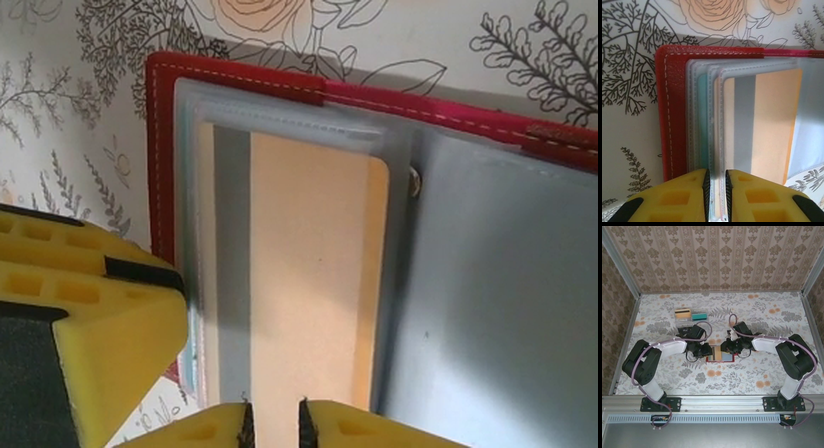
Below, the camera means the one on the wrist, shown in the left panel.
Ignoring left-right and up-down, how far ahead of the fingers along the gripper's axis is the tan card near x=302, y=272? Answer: 0.037 metres
